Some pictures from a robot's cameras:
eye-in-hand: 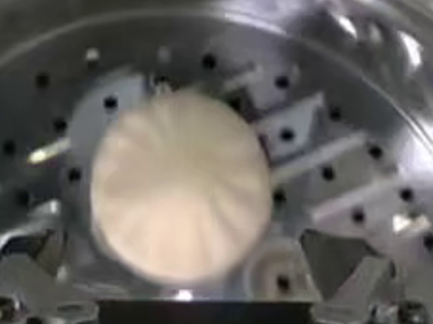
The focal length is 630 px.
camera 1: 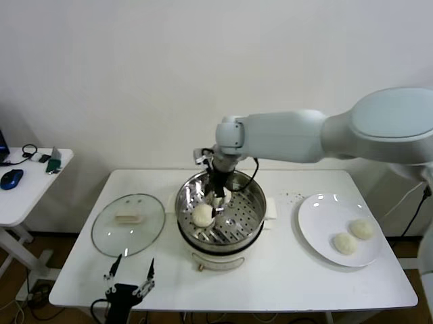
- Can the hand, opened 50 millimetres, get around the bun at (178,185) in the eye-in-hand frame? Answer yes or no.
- no
